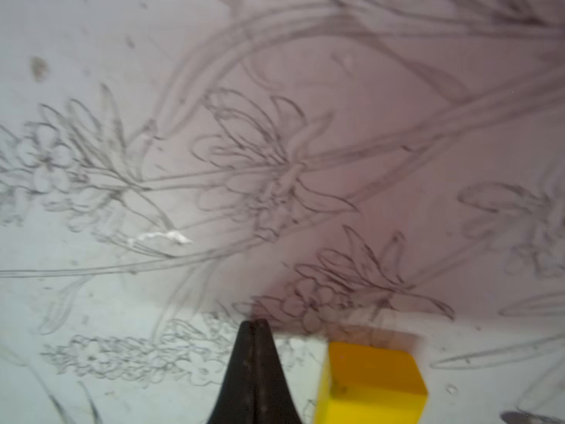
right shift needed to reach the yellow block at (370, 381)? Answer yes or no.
yes
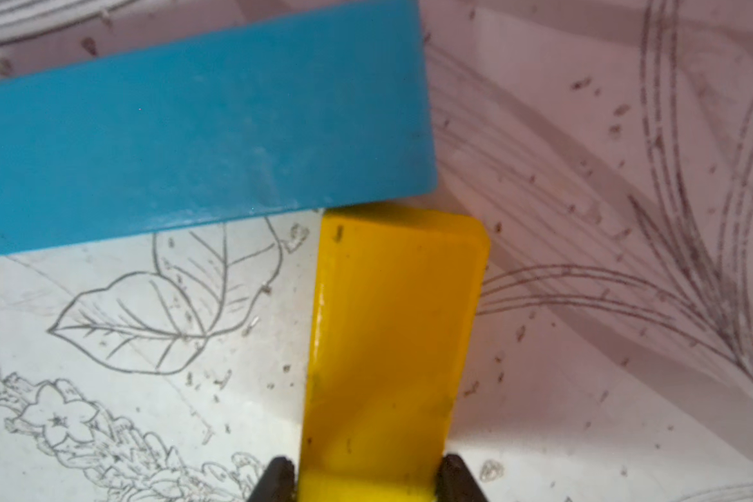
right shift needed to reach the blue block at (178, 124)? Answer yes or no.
no
